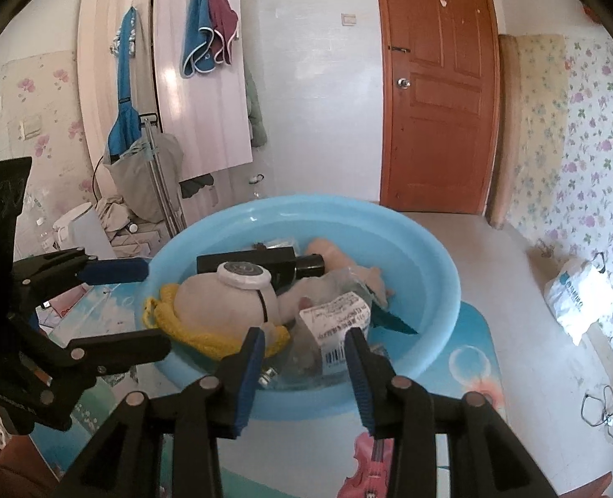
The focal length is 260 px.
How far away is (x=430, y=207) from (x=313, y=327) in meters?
1.794

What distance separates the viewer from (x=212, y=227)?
0.260 metres

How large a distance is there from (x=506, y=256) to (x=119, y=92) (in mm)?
2033

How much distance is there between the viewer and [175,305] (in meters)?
0.150

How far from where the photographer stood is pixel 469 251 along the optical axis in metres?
1.286

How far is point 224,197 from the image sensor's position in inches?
55.07

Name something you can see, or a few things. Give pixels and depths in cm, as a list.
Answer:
- white lid [243, 274]: 16.4 cm

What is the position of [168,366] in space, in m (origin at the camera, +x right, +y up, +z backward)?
(-0.072, -0.059, -0.108)

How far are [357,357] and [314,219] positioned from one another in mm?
215

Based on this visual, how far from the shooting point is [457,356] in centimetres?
20.2

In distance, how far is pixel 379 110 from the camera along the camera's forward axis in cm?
132.5

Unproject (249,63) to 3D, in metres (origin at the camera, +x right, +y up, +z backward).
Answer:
(-0.321, 1.076, -1.160)

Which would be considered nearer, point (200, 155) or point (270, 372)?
point (270, 372)

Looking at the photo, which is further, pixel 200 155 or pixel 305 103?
pixel 305 103

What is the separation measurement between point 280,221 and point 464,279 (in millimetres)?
1162

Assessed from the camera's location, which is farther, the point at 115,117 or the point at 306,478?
the point at 115,117

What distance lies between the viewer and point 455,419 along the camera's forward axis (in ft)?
0.187

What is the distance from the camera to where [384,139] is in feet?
4.662
